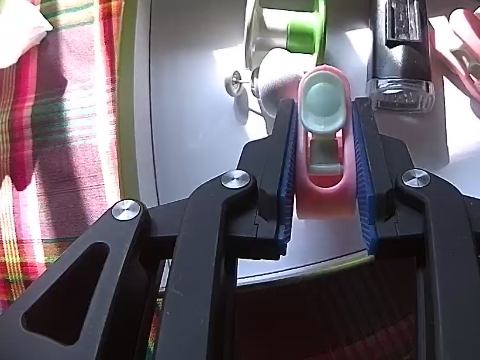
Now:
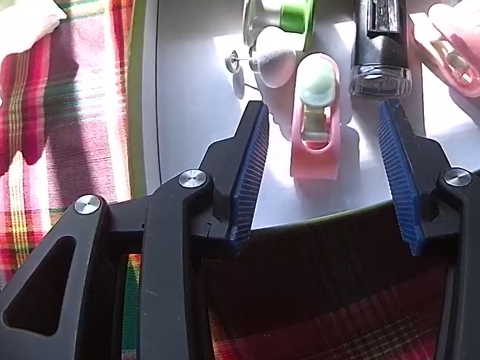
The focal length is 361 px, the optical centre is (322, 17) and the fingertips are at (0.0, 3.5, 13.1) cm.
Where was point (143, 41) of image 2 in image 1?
[134, 54]
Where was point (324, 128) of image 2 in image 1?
[336, 158]
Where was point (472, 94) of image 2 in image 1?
out of view
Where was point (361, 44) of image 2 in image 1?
[379, 54]
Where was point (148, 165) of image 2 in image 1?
[144, 194]
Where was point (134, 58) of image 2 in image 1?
[124, 74]
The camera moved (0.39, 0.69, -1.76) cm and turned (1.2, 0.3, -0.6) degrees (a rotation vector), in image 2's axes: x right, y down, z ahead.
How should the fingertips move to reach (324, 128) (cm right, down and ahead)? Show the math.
In image 1: (336, 158)
Lens distortion: small
With the camera's turn undone = (336, 158) rotated by (-1.2, -0.3, 0.6) degrees = (333, 167)
Shift in y = 167 − 128 = 39 px
Pixels from centre = 167 − 17 = 150 px
Depth = (focal length × move down − pixels from centre × move ahead) / shift = (361 × 0.69 − 150 × (-1.76)) / 39 = (249.09 − (-264)) / 39 = 513.09 / 39 = 13.2 cm
Right of the camera = (x − centre x) × depth / focal length = (324 − 322) × 13.2 / 361 = 0.1 cm
Down from the camera = (y − centre y) × depth / focal length = (128 − 17) × 13.2 / 361 = 4.1 cm
Offset = (right, down, depth) − fingertips = (0.1, 4.1, 13.2) − (0.0, 3.5, 13.1) = (0.1, 0.6, 0.1) cm
Between the fingers? yes
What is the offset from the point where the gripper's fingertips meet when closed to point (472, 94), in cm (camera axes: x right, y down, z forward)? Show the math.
In image 1: out of view, so can't triangulate
Depth by eye ≈ 16.3 cm
Right of the camera ≈ 7.3 cm
Down from the camera ≈ 3.8 cm
Offset = (right, down, depth) − fingertips = (7.3, 3.8, 16.3) − (0.0, 3.5, 13.1) = (7.3, 0.3, 3.2) cm
Between the fingers? no
